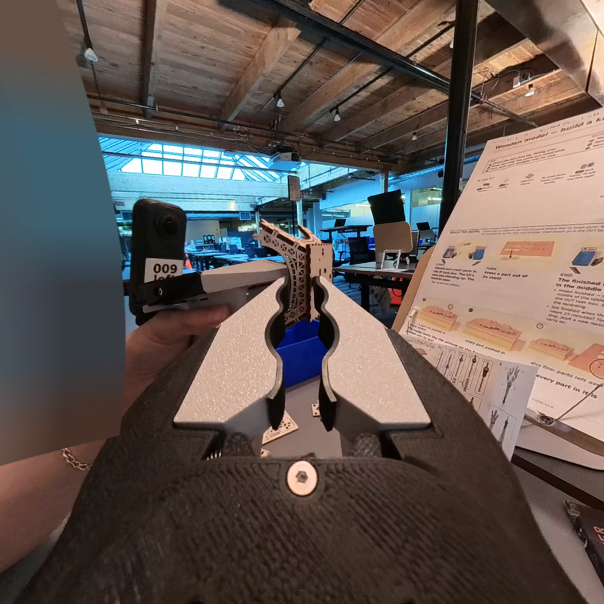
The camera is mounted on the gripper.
For the surface at (x=243, y=95) and the surface at (x=559, y=338), which is farther from the camera?
Answer:
surface at (x=243, y=95)
Can you tell how far the surface at (x=582, y=525) is from the camera? (Unit: cm) Leave out the unit.
Answer:
25.8
Give me the depth of the surface at (x=457, y=10). (Unit: cm) Leave out the unit.
Answer:
63.8
What depth does the camera see the surface at (x=466, y=63) at? (Unit: cm) Leave out the unit.
Answer:
64.6
How far does the camera sit from the surface at (x=313, y=432)? (Unit: cm) Leave out the unit.
Answer:
42.3
Camera distance of the surface at (x=219, y=13)? (Unit: cm) Leave out the unit.
Answer:
274.2
Distance between the surface at (x=313, y=432) and the surface at (x=219, y=13) please
(Unit: cm) Leave out the unit.
Answer:
416.7
Checking: how far is the surface at (x=457, y=10) from the surface at (x=582, y=525)? (Unit: cm) Leave out the unit.
Answer:
103.9
